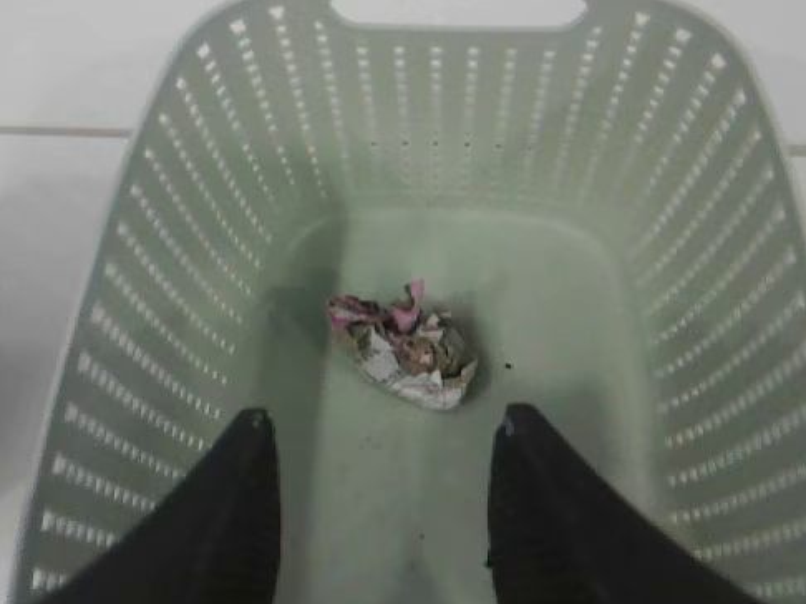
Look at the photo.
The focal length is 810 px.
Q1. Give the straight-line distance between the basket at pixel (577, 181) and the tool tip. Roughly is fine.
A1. 16 centimetres

